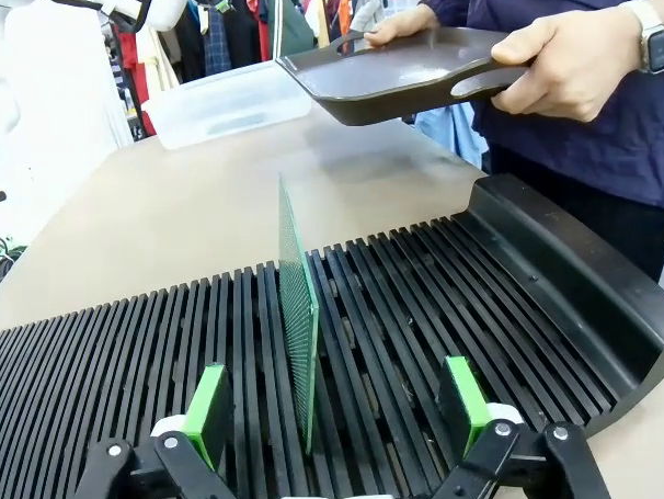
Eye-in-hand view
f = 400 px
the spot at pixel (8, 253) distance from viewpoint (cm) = 69
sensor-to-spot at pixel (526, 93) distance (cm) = 25
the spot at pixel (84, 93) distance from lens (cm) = 154
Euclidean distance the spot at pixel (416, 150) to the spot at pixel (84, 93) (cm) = 179
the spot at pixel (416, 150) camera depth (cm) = 47
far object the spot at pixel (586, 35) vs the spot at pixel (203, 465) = spot at pixel (586, 35)
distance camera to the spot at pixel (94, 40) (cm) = 162
